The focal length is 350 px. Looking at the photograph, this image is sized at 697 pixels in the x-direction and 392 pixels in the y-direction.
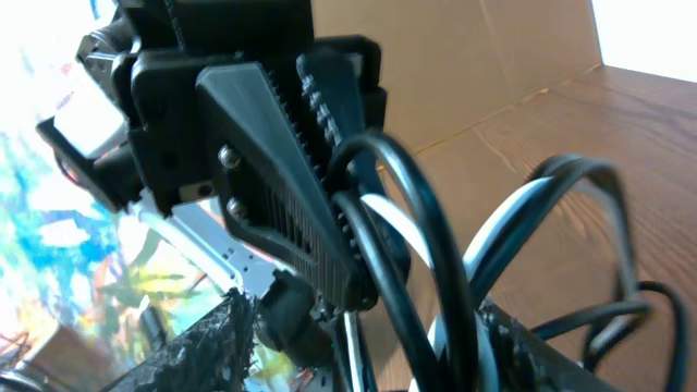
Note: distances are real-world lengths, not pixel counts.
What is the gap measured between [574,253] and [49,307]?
1.653 metres

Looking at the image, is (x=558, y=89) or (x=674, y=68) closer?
(x=674, y=68)

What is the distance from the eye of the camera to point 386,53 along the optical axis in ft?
2.840

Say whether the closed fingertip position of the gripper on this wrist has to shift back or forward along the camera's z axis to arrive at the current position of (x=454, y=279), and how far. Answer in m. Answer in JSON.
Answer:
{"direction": "back", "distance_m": 0.027}

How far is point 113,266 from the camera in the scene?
119.3cm

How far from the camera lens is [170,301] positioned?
4.101ft

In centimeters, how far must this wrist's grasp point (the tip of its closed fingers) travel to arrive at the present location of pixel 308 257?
2.0

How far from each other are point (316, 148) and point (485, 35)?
0.889 meters

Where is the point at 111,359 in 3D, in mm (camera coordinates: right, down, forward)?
(-940, 668, 1407)

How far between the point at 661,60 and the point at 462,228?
53.9 centimetres

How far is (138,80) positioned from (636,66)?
1000 millimetres

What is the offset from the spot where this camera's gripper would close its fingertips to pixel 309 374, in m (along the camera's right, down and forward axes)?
(-0.049, 0.217, 0.397)

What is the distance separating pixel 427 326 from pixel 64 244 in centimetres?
124.7

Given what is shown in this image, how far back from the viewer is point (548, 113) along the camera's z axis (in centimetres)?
80.3

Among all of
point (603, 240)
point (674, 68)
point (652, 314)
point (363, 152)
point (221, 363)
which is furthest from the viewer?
point (674, 68)

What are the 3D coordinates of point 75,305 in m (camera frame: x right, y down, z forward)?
(-0.987, 0.408, 1.280)

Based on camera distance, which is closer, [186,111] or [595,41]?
[186,111]

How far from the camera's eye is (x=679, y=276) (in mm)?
386

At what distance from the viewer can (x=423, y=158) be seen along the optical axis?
3.075ft

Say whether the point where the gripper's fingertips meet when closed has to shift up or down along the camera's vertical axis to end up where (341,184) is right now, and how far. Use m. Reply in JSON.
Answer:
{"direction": "up", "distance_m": 0.037}

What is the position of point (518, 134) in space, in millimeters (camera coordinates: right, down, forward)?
(392, -134, 794)

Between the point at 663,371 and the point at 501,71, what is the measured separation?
0.735 metres

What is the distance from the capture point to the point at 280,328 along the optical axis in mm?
445

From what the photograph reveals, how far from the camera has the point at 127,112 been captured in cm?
11.6

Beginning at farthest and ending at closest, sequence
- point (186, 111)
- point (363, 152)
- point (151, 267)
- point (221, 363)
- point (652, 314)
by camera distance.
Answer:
point (151, 267)
point (652, 314)
point (186, 111)
point (363, 152)
point (221, 363)

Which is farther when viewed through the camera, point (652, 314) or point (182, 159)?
point (652, 314)

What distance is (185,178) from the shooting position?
0.133 meters
